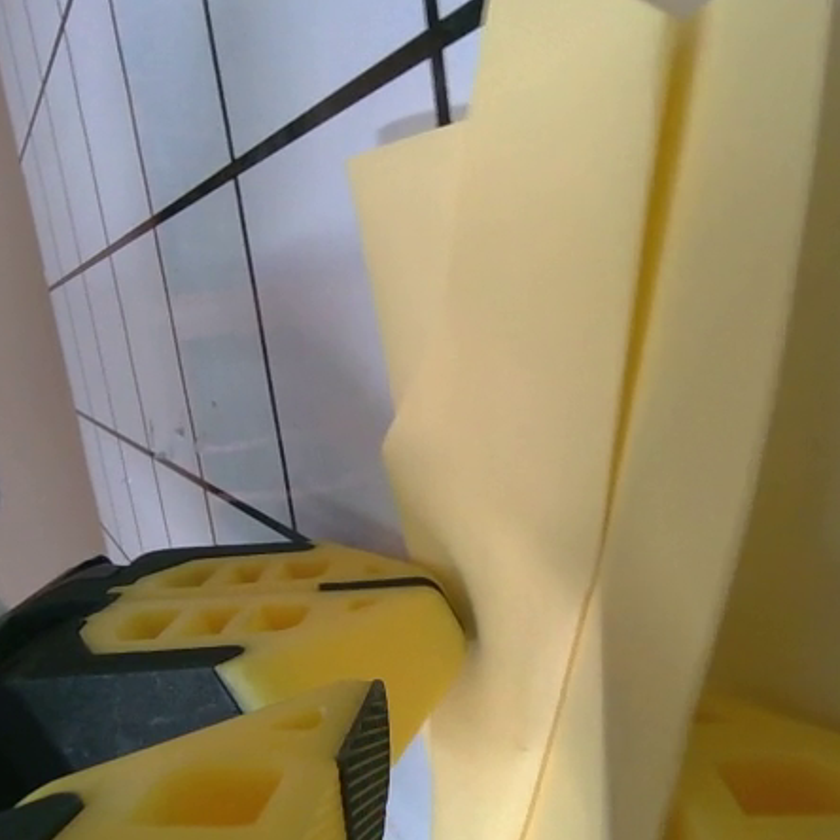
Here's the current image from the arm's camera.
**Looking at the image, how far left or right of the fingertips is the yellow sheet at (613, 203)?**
Right 0.5 in

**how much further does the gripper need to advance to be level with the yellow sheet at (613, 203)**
Around 0.5 in

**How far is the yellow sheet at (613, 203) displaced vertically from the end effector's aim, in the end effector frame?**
Up 2.3 in

